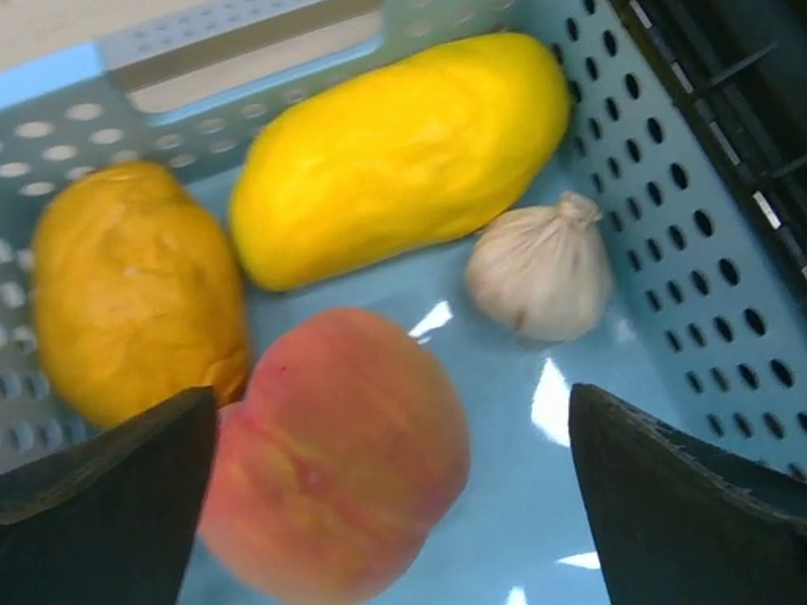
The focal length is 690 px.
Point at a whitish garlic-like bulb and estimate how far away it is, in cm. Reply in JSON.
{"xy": [537, 266], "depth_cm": 20.9}
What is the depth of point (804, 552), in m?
0.06
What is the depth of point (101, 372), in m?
0.19
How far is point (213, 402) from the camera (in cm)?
14.3
